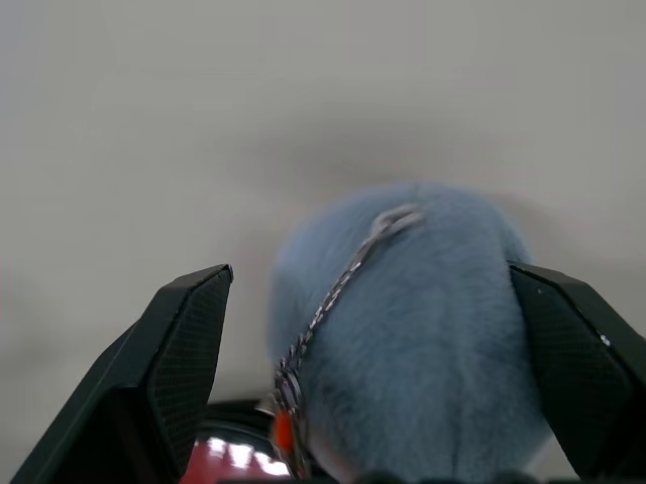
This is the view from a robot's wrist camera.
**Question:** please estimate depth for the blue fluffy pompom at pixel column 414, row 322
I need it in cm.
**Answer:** 8.5 centimetres

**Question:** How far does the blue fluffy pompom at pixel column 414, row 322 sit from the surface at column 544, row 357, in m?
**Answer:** 0.027 metres

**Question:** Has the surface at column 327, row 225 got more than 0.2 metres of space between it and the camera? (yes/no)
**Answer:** no

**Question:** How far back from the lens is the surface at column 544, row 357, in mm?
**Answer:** 80 millimetres

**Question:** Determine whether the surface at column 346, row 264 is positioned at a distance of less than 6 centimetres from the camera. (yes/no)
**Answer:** no

